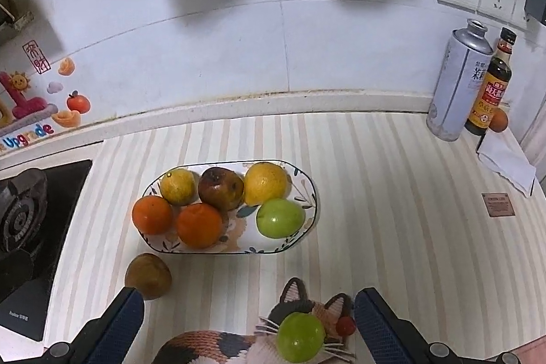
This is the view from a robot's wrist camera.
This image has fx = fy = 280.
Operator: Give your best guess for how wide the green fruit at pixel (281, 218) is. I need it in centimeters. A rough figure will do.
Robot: 6 cm
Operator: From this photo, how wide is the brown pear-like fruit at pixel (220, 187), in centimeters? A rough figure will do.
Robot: 7 cm
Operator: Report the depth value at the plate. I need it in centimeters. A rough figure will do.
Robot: 40 cm
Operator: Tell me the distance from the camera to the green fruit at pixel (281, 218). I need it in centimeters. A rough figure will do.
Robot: 36 cm
